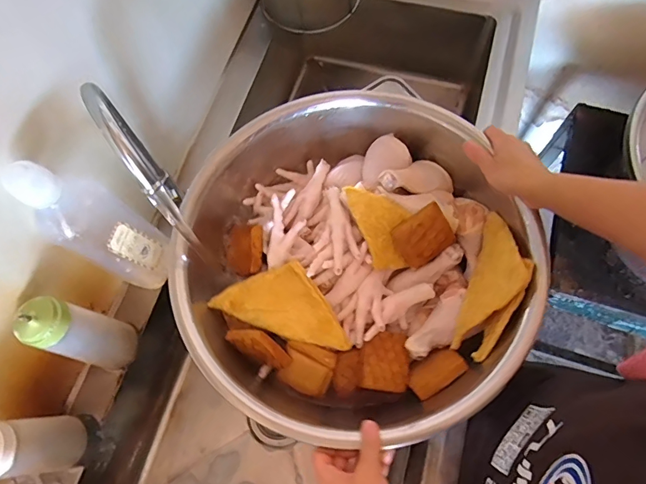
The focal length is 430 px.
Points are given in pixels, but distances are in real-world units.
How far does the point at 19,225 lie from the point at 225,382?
287 mm

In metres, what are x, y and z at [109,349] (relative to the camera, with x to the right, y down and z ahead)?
(-0.284, 0.144, 0.575)

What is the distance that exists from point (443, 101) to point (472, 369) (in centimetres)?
68.7

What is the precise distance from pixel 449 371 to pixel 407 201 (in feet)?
0.732

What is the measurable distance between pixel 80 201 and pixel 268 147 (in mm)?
271

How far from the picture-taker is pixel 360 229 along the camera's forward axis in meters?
0.559

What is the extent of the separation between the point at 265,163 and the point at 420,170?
0.232 meters

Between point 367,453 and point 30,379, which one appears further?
point 30,379

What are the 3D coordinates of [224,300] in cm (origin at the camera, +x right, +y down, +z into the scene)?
(-12.8, 7.6, 56.1)

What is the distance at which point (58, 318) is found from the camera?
48.1 centimetres

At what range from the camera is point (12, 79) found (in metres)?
0.443

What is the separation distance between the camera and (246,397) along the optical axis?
1.542ft

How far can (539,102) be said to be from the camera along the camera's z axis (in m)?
1.084

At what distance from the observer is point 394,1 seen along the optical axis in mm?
885

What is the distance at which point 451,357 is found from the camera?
1.755 ft

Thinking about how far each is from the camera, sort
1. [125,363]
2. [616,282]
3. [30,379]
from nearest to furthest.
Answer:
[30,379], [125,363], [616,282]

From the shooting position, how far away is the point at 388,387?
53.6 cm

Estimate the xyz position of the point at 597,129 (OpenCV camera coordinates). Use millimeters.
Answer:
(551, -227, 865)

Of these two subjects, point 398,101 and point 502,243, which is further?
point 398,101

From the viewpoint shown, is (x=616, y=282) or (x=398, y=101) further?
(x=616, y=282)

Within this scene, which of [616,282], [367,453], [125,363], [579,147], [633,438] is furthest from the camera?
[579,147]

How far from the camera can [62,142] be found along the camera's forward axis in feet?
1.571

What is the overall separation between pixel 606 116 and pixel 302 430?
87.1cm
